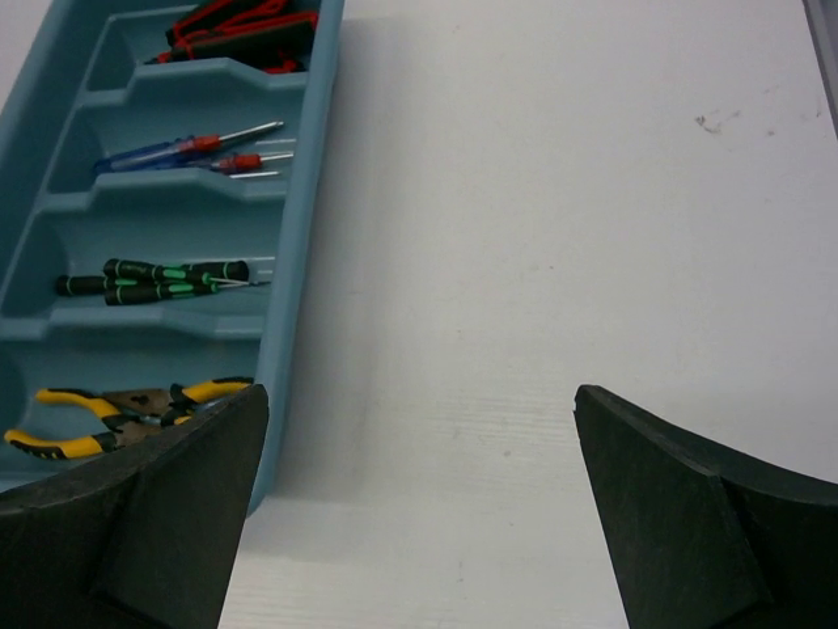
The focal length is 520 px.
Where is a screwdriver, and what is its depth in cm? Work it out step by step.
Pixel: (166, 153)
Opposite edges: (95, 172), (275, 129)
Apparent span = √((275 - 95)² + (172 - 129)²) = 185 px
Physical span ≈ 18.5 cm
Depth = focal length · physical span / apparent span = 520 · 18.5 / 185 = 52.0 cm
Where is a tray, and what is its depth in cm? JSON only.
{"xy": [83, 105], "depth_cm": 49.0}
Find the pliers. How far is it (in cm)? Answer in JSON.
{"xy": [126, 419], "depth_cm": 39.4}
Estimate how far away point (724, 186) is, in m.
0.422
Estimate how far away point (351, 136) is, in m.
0.494
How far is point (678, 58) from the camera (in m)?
0.478
